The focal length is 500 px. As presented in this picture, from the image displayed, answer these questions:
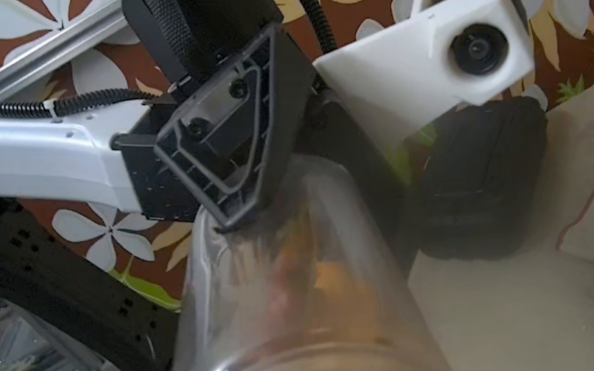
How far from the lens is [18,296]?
434 millimetres

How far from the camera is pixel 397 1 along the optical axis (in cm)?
70.0

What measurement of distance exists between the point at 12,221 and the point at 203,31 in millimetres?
281

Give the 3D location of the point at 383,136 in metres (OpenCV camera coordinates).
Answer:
(0.040, -0.020, 0.223)

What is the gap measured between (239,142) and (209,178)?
29mm

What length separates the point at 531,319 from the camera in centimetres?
49.3

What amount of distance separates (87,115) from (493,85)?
25.4 centimetres

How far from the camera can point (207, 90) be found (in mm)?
197

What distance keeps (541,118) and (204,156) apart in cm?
61.4

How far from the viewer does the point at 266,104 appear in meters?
0.165

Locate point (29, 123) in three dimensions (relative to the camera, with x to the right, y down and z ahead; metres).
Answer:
(-0.173, -0.037, 0.335)

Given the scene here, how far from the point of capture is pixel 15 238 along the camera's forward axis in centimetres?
43.1

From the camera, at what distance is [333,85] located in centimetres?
22.0

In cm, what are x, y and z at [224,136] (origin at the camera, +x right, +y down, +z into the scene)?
(-2.6, -1.6, 18.7)

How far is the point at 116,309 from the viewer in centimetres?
46.1

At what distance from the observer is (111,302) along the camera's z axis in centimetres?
46.1

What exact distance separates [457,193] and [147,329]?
379 millimetres

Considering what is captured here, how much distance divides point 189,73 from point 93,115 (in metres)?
0.091
